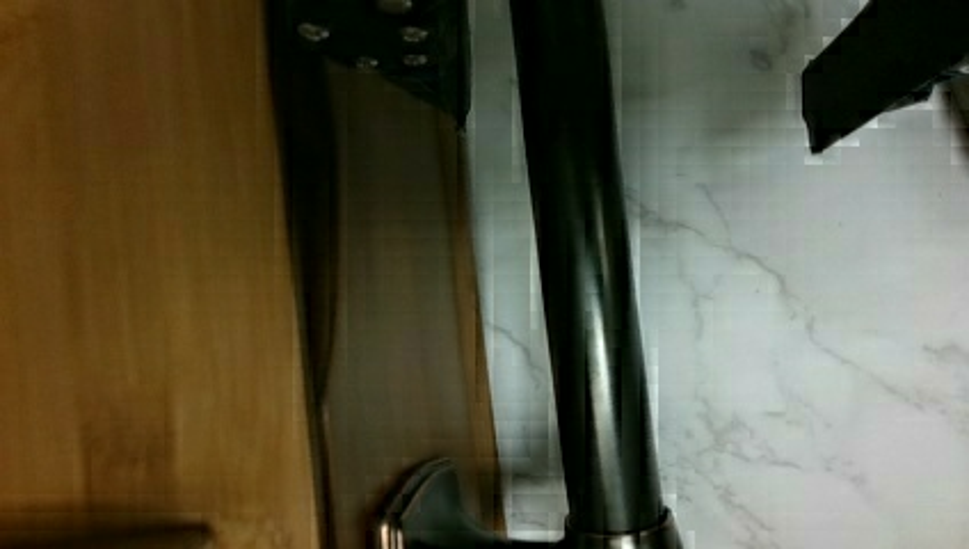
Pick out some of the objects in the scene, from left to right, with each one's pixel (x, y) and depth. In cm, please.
1. brown wooden cabinet: [151, 339]; 13.3 cm
2. black metal tube: [606, 442]; 15.7 cm

